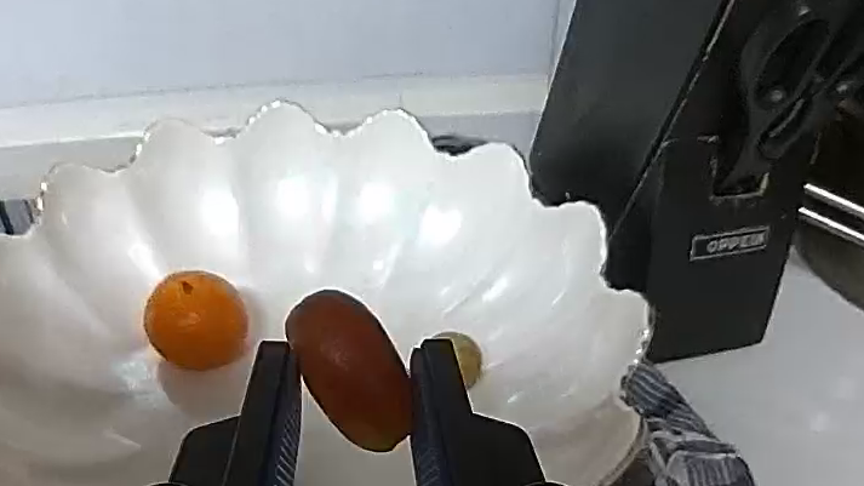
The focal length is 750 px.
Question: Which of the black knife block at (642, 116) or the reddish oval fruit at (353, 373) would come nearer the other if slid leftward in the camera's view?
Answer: the black knife block

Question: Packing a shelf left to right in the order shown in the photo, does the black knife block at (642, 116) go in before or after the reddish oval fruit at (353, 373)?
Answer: after

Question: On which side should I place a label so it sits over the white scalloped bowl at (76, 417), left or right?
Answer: left

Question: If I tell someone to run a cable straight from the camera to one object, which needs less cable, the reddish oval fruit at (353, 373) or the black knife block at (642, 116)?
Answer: the reddish oval fruit

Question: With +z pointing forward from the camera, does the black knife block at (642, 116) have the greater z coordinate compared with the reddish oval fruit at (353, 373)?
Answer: yes

